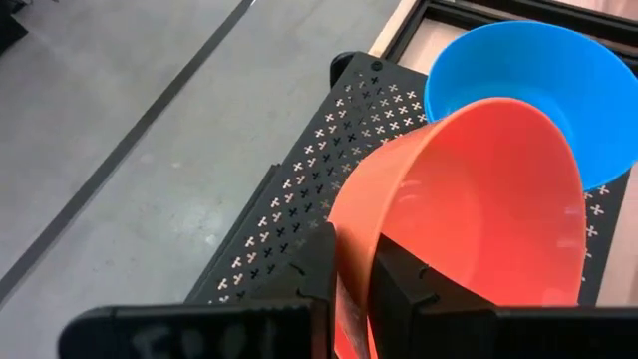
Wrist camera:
(1) Would cropping away the right half of the photo leave the part of the orange bowl at pixel (466,189) in it?
Solution: no
(2) Hit the orange bowl at pixel (466,189) sideways toward the farthest side edge of the frame. Which way is that, left or right?
Solution: left
(3) If the camera pans steadily, which direction, left or right, keeps the bright blue mini bowl at pixel (530,61) in view the longest?
Solution: right
